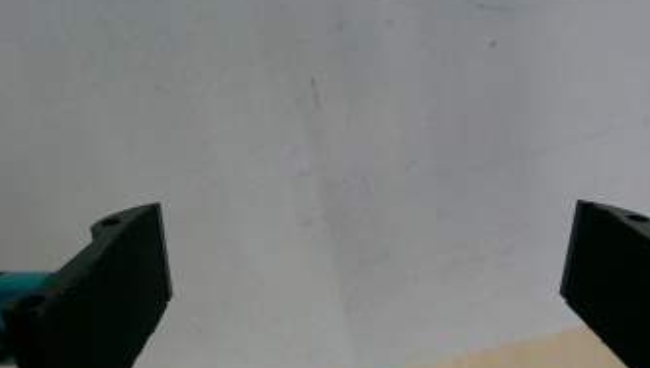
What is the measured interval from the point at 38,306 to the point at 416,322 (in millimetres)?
222

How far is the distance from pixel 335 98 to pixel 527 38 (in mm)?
94

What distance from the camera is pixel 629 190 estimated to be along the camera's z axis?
0.232 metres

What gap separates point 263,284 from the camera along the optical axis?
0.233 m

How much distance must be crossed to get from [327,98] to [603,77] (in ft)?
0.445

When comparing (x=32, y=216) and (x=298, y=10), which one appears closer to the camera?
(x=298, y=10)

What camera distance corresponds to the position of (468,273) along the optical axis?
0.241m

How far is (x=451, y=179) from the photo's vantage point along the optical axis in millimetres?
221

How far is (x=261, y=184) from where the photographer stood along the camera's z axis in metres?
0.213

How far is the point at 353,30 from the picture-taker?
19.2 cm

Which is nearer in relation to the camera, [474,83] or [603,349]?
[474,83]

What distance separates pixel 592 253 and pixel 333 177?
13.6 cm

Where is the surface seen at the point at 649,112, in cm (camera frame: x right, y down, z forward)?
(16.4, -3.6, 21.7)

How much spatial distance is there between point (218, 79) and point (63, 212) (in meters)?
0.104

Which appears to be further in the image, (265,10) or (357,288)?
(357,288)

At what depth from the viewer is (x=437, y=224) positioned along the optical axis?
0.229 m

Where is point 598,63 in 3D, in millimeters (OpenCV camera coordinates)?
(132, -58, 207)

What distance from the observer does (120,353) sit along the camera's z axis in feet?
0.251

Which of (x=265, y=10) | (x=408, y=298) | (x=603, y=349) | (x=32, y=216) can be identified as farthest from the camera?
(x=603, y=349)

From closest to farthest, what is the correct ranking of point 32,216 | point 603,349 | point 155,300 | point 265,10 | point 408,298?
point 155,300, point 265,10, point 32,216, point 408,298, point 603,349

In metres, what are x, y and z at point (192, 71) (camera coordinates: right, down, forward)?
(-0.060, -0.051, 0.192)

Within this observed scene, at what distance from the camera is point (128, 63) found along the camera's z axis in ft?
0.620

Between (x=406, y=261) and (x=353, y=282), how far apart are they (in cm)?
3.2
